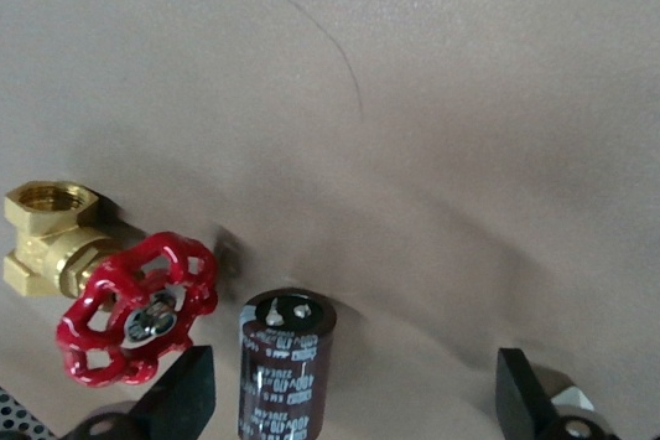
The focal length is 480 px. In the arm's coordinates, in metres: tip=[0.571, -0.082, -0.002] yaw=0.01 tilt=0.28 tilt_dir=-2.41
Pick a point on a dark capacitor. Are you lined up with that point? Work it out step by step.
Dark capacitor: at (286, 386)
Going straight down, the gripper lands at: (359, 364)
Error right in the image ≈ -0.015 m
Error up in the image ≈ 0.009 m (as if seen from straight overhead; perspective puts the point's pixel below the landing spot)
Image right, in the arm's axes = (cos(yaw), sin(yaw)) = (cos(0.01), sin(0.01)) = (1.000, 0.010)
Image up, in the arm's axes = (-sin(yaw), cos(yaw)) = (-0.010, 1.000)
Move = error right × image right + error up × image up = -0.015 × (1.000, 0.010) + 0.009 × (-0.010, 1.000) = (-0.015, 0.009) m
Target = tip + move = (0.571, -0.082) + (-0.015, 0.009) = (0.556, -0.073) m
Length of the move = √((-0.015)² + 0.009²) = 0.017 m
Lined up (within 0.02 m)? 0.017 < 0.02, so yes
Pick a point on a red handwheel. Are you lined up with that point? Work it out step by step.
Red handwheel: at (134, 304)
Going straight down, the gripper lands at: (359, 364)
Error right in the image ≈ -0.053 m
Error up in the image ≈ 0.040 m
Image right, in the arm's axes = (cos(yaw), sin(yaw)) = (cos(0.01), sin(0.01)) = (1.000, 0.010)
Image up, in the arm's axes = (-sin(yaw), cos(yaw)) = (-0.010, 1.000)
Move = error right × image right + error up × image up = -0.053 × (1.000, 0.010) + 0.040 × (-0.010, 1.000) = (-0.053, 0.039) m
Target = tip + move = (0.571, -0.082) + (-0.053, 0.039) = (0.518, -0.043) m
Length of the move = √((-0.053)² + 0.039²) = 0.066 m
Lined up (within 0.02 m)? 0.066 ≥ 0.02, so no
